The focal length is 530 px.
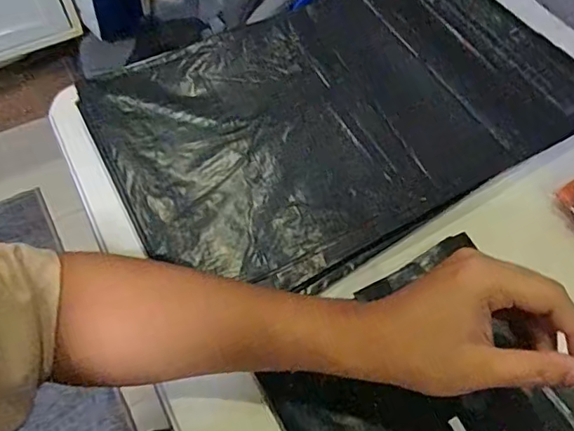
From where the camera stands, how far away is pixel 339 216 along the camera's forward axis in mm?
478

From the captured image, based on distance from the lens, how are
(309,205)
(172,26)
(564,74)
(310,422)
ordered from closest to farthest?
(310,422)
(309,205)
(564,74)
(172,26)

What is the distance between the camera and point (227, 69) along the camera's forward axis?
0.563 meters

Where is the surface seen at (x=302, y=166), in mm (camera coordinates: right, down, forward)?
(16, -48, 505)

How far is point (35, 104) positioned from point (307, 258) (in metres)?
1.283

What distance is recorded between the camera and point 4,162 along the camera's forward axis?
5.047 ft

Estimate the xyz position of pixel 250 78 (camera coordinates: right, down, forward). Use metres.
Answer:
(-0.038, -0.146, 0.559)

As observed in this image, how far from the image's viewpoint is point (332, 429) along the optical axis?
384 millimetres

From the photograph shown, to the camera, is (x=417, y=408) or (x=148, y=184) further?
(x=148, y=184)

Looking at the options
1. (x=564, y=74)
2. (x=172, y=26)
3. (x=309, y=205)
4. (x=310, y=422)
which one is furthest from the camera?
(x=172, y=26)

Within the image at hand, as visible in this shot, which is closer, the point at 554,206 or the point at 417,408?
the point at 417,408

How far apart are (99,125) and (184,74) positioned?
0.100 metres

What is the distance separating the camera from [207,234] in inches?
18.54

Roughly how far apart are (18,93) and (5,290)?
4.142ft

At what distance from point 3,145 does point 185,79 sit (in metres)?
1.159

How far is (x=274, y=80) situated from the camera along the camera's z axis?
559 mm

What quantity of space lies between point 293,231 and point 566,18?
1.668ft

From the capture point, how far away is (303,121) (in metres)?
0.529

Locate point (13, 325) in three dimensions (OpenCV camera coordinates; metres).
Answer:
(-0.169, 0.066, 0.356)

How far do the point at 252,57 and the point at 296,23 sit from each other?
83 millimetres

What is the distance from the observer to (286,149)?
0.514 m

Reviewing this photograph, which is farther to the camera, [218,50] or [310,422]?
[218,50]

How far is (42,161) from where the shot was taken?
5.077 ft
